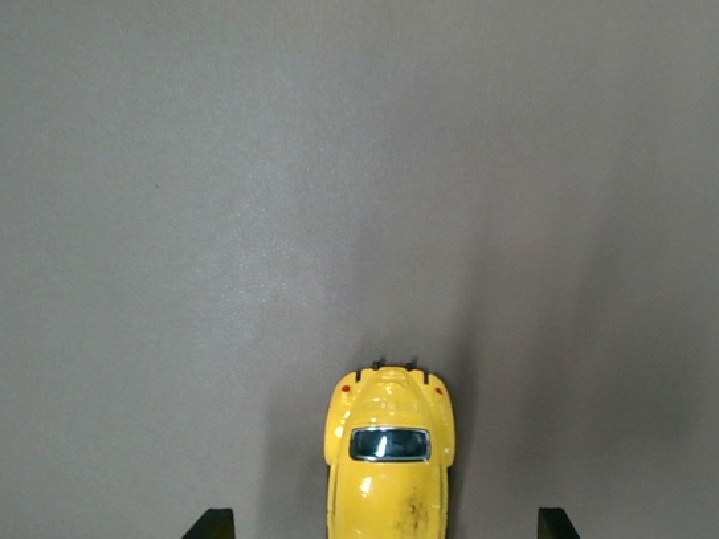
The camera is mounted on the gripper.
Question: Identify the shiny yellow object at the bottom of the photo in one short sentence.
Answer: It is a toy car.

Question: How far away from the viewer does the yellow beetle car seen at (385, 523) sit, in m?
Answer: 0.157

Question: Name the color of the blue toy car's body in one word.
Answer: Yellow

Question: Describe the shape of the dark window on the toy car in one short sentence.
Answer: The window is a wide rectangle with rounded corners.

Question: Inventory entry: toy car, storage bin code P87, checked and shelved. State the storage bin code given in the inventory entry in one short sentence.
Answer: The storage bin code is P87.

